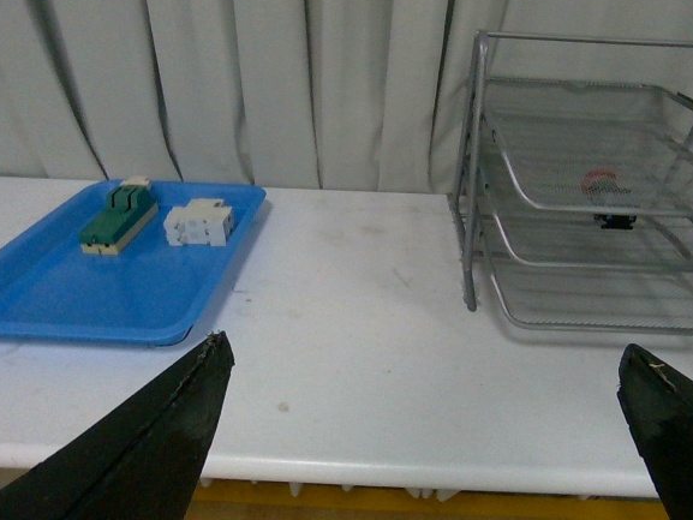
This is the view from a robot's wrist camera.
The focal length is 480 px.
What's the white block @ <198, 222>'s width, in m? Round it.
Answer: 0.09 metres
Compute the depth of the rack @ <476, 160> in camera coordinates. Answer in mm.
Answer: 495 millimetres
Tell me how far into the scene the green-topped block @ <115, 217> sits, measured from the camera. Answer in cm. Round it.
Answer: 62 centimetres
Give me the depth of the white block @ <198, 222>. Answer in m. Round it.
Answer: 0.60 metres
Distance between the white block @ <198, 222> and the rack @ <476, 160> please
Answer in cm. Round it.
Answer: 35 centimetres
